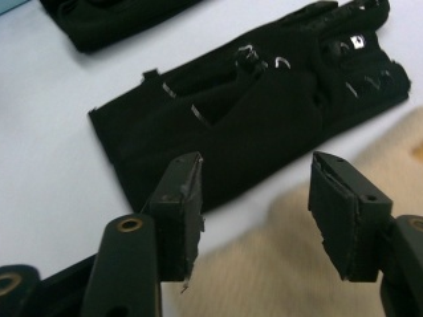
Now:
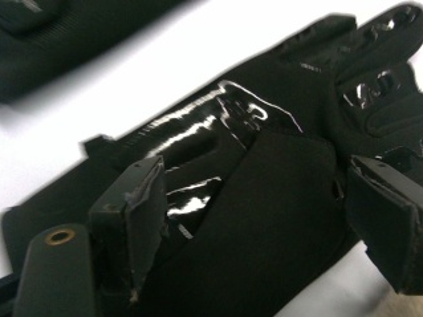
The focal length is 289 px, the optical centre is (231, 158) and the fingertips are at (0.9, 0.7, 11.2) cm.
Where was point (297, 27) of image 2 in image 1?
[295, 8]
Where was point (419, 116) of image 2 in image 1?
[379, 62]
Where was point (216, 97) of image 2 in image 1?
[235, 50]
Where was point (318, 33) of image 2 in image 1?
[310, 11]
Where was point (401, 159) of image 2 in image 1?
[362, 87]
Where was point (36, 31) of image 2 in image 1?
[111, 3]
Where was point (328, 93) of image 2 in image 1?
[314, 46]
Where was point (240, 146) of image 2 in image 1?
[252, 78]
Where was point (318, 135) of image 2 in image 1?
[307, 69]
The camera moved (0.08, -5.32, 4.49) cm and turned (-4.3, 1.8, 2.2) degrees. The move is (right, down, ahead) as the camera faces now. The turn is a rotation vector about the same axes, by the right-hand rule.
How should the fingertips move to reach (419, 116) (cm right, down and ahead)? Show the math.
Same point in image 1: (379, 62)
Lens distortion: small
With the camera's turn undone = (379, 62) rotated by (4.3, -1.8, -2.2) degrees = (368, 33)
Shift in y = 33 − 116 = -83 px
Pixels from centre = 33 − 158 = -125 px
Depth = (focal length × move down − pixels from centre × move ahead) / shift = (289 × (-5.32) − (-125) × 4.49) / (-83) = (-1537.48 − (-561.25)) / (-83) = -976.23 / (-83) = 11.8 cm
Right of the camera ≈ 7.8 cm
Down from the camera ≈ -1.8 cm
From the fingertips = (right, down, depth) − fingertips = (7.8, -1.8, 11.8) − (0.9, 0.7, 11.2) = (6.9, -2.5, 0.6) cm
Is that point where the fingertips would close? no
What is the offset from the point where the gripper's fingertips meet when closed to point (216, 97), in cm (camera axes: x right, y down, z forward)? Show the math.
Same point in image 1: (235, 50)
Lens distortion: small
With the camera's turn undone = (235, 50) rotated by (4.3, -1.8, -2.2) degrees = (221, 25)
Shift in y = 25 − 97 = -72 px
Pixels from centre = 25 − 158 = -133 px
Depth = (focal length × move down − pixels from centre × move ahead) / shift = (289 × (-5.32) − (-133) × 4.49) / (-72) = (-1537.48 − (-597.17)) / (-72) = -940.31 / (-72) = 13.1 cm
Right of the camera = (x − centre x) × depth / focal length = (216 − 231) × 13.1 / 289 = -0.7 cm
Down from the camera = (y − centre y) × depth / focal length = (97 − 158) × 13.1 / 289 = -2.8 cm
From the fingertips = (right, down, depth) − fingertips = (-0.7, -2.8, 13.1) − (0.9, 0.7, 11.2) = (-1.6, -3.5, 1.9) cm
Is that point where the fingertips would close? no
